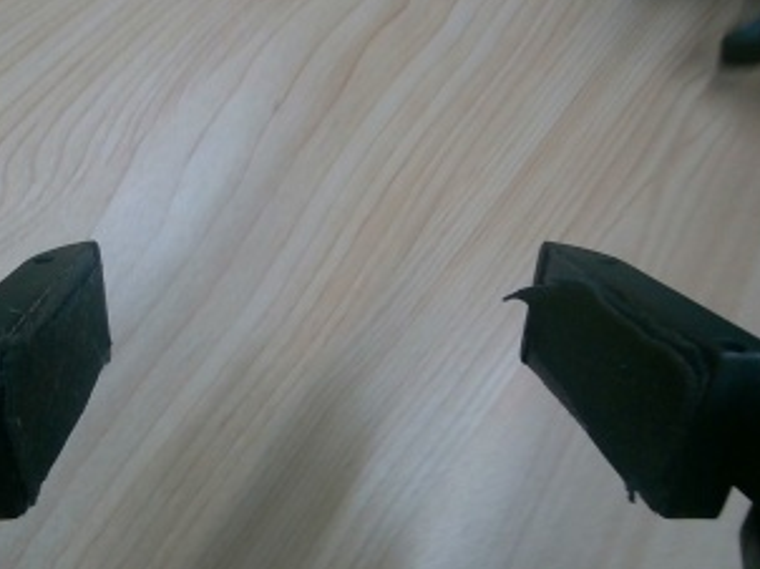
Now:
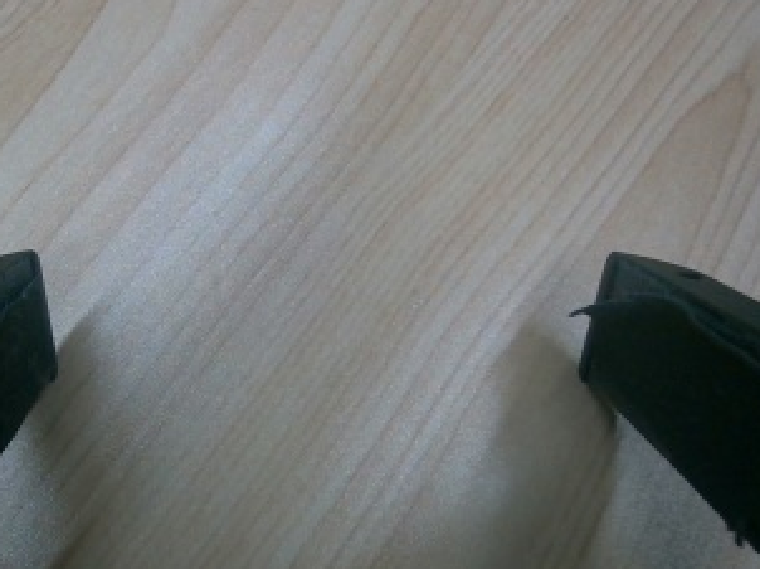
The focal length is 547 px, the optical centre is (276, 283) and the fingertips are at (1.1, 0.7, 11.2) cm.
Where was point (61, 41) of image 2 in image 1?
[78, 227]
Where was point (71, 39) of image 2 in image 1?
[87, 226]
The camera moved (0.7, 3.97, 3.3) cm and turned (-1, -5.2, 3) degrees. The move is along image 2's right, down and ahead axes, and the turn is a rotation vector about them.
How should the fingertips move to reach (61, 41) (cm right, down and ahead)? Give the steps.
Same point in image 1: (78, 227)
Lens distortion: small
Without the rotation = (78, 227) rotated by (1, 5.2, -3) degrees = (129, 228)
Shift in y = 228 - 41 = 187 px
Pixels from centre = 228 - 283 = -55 px
Depth = (focal length * move down - pixels from centre * move ahead) / shift = (547 * 3.97 - (-55) * 3.3) / 187 = (2171.59 - (-181.5)) / 187 = 2353.09 / 187 = 12.6 cm
Right of the camera = (x - centre x) * depth / focal length = (61 - 276) * 12.6 / 547 = -5.0 cm
Down from the camera = (y - centre y) * depth / focal length = (41 - 283) * 12.6 / 547 = -5.6 cm
Offset = (right, down, depth) - fingertips = (-5.0, -5.6, 12.6) - (1.1, 0.7, 11.2) = (-6.1, -6.3, 1.4) cm
Is that point where the fingertips would close? no
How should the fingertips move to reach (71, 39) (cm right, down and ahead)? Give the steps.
Same point in image 1: (87, 226)
Lens distortion: small
Without the rotation = (87, 226) rotated by (1, 5.2, -3) degrees = (138, 226)
Shift in y = 226 - 39 = 187 px
Pixels from centre = 226 - 283 = -57 px
Depth = (focal length * move down - pixels from centre * move ahead) / shift = (547 * 3.97 - (-57) * 3.3) / 187 = (2171.59 - (-188.1)) / 187 = 2359.69 / 187 = 12.6 cm
Right of the camera = (x - centre x) * depth / focal length = (71 - 276) * 12.6 / 547 = -4.7 cm
Down from the camera = (y - centre y) * depth / focal length = (39 - 283) * 12.6 / 547 = -5.6 cm
Offset = (right, down, depth) - fingertips = (-4.7, -5.6, 12.6) - (1.1, 0.7, 11.2) = (-5.8, -6.3, 1.4) cm
Is that point where the fingertips would close? no
